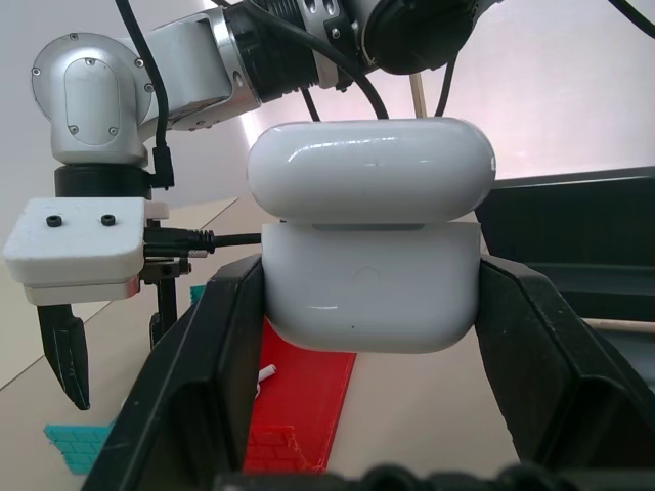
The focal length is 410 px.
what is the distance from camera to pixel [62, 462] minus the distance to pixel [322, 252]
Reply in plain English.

The extra depth of pixel [62, 462] over pixel [322, 252] is 12.8 cm.

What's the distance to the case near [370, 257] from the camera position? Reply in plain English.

The case near [370, 257] lies at roughly 8.6 cm from the camera.

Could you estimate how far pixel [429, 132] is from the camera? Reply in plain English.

The camera's distance to pixel [429, 132] comes out to 7.5 cm.

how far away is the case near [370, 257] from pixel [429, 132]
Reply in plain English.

Taking depth into account, pixel [429, 132] and the case near [370, 257] are 2.8 cm apart.

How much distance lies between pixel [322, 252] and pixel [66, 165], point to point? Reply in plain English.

The estimated distance from pixel [66, 165] to pixel [322, 252] is 17.9 cm.

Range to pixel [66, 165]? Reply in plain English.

Pixel [66, 165] is at a depth of 20.1 cm.

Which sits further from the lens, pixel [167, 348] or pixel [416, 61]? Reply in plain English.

Between pixel [416, 61] and pixel [167, 348], the more distant from the lens is pixel [416, 61].

